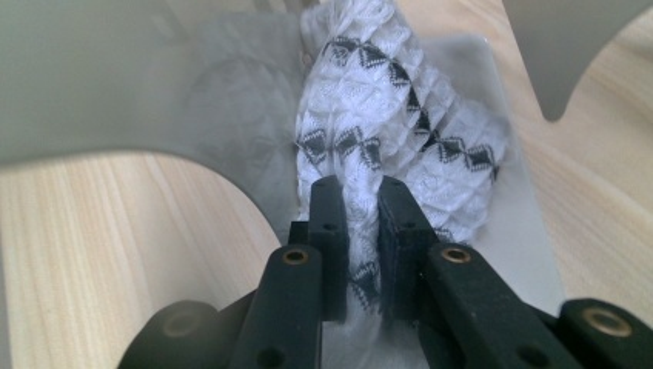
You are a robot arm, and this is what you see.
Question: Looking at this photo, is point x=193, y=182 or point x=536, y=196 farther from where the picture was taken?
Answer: Of point x=193, y=182 and point x=536, y=196, the more remote from the camera is point x=193, y=182.

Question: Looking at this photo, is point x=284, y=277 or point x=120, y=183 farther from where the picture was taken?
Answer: Of point x=284, y=277 and point x=120, y=183, the more remote from the camera is point x=120, y=183.

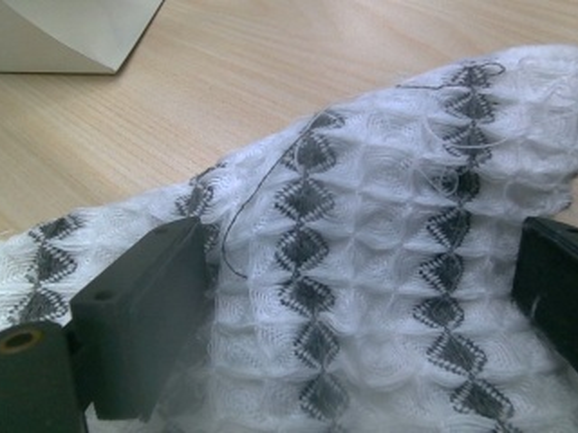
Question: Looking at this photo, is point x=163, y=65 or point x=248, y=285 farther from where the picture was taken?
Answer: Of point x=163, y=65 and point x=248, y=285, the more remote from the camera is point x=163, y=65.

